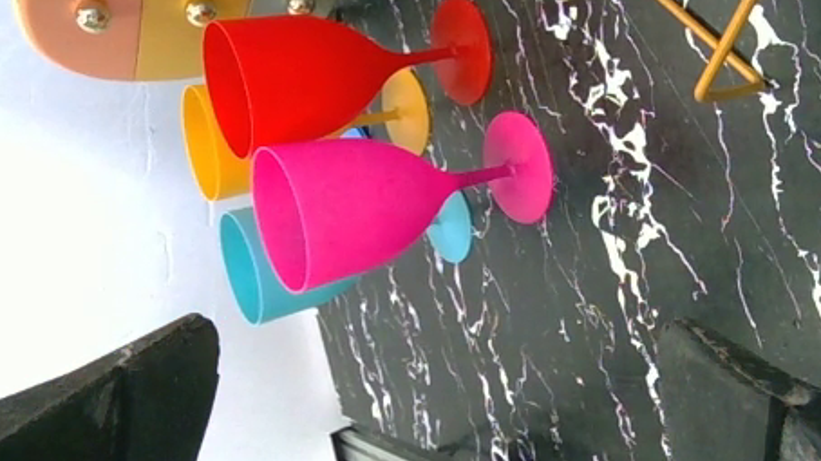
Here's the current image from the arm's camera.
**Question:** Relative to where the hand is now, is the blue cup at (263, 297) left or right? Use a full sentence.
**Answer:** To line up with the blue cup at (263, 297), the gripper must shift left.

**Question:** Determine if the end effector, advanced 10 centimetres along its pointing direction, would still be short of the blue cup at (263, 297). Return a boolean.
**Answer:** True

